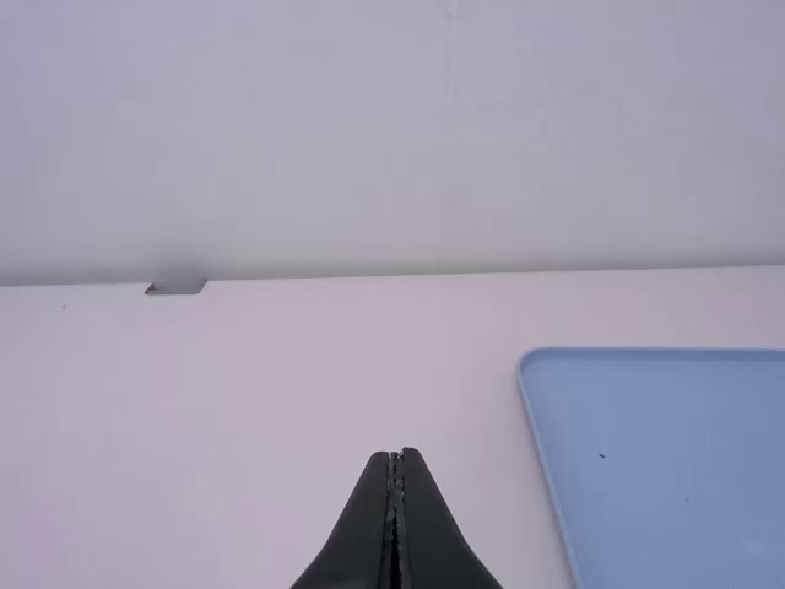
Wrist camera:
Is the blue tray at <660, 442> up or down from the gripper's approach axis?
Down.
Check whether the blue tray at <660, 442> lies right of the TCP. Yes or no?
Yes.
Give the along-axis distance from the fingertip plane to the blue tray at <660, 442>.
7.9 inches.
